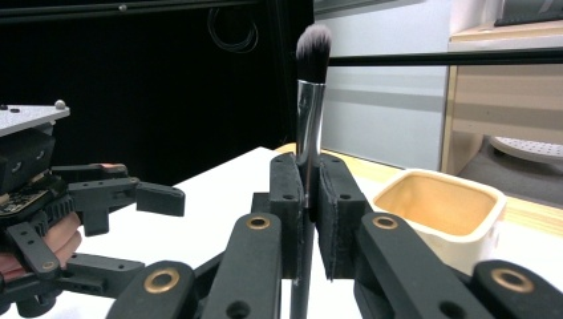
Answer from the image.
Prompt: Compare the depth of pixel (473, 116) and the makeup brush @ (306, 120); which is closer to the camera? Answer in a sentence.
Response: The makeup brush @ (306, 120) sits closer.

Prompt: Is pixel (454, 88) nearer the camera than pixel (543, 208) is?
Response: no

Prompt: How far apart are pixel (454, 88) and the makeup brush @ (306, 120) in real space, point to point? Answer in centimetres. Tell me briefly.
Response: About 143.2 cm, straight-line.

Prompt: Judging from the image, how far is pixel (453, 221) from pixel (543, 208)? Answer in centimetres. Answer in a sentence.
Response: That's roughly 23.6 cm.

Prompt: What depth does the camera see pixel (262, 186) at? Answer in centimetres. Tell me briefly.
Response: 49.7 cm or so.

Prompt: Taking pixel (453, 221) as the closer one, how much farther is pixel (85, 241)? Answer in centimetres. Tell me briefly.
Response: 16.9 cm more distance.

